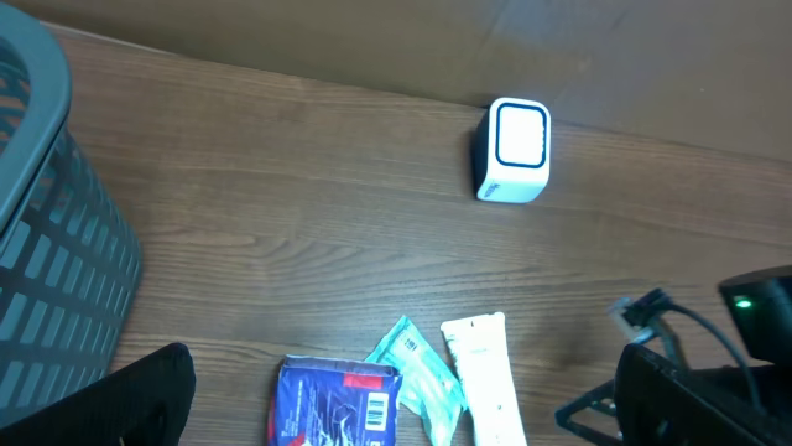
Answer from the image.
Along the direction of approach, how far does the grey basket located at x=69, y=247 lie ahead of the tips (mm)? Answer: 178 mm
The grey basket, relative to the gripper: left side or right side? Answer: left
